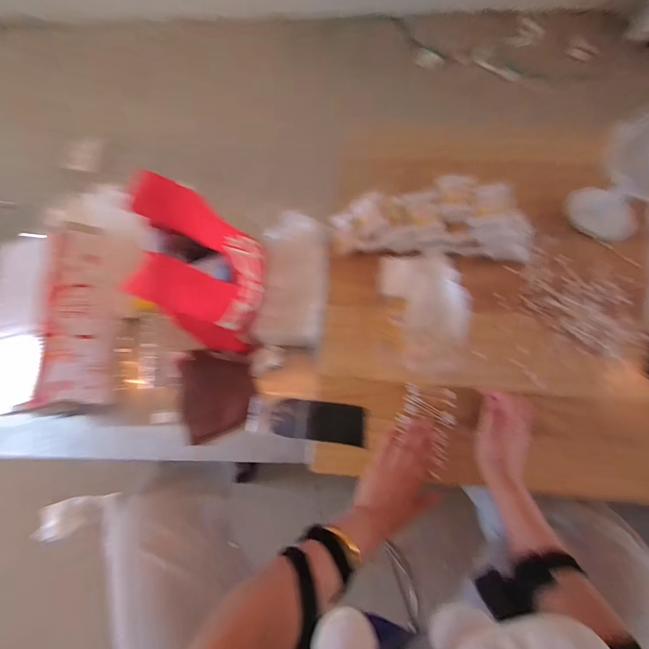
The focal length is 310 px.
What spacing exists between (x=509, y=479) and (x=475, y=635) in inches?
9.97

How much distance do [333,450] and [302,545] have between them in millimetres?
146

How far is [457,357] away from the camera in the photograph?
1.745 feet

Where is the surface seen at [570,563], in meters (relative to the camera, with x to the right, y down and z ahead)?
(0.276, 0.268, 0.342)

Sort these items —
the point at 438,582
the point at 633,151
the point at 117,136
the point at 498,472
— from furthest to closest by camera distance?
the point at 117,136 > the point at 438,582 > the point at 633,151 > the point at 498,472

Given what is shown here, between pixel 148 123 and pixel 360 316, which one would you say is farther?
pixel 148 123

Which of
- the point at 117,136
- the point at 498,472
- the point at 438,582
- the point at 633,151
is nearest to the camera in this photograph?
the point at 498,472

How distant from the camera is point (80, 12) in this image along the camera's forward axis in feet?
3.557

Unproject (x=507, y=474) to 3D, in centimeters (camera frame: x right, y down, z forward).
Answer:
(24.4, 19.9, 40.9)

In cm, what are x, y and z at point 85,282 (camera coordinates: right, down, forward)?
(-44.7, -8.0, 61.2)

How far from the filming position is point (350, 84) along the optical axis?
1287 mm

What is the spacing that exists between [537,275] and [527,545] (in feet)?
1.412

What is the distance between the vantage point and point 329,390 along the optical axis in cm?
53.5

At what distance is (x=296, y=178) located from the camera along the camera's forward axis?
139.4 centimetres

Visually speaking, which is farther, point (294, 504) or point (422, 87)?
point (422, 87)

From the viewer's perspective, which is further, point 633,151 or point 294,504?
point 294,504

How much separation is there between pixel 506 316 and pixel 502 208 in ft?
0.610

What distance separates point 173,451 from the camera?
550 mm

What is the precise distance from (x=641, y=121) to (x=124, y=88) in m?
1.488

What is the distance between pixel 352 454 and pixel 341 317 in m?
0.228

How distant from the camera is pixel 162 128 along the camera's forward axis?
4.001ft

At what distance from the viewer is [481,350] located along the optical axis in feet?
1.745

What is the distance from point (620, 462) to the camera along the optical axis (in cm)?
64.9
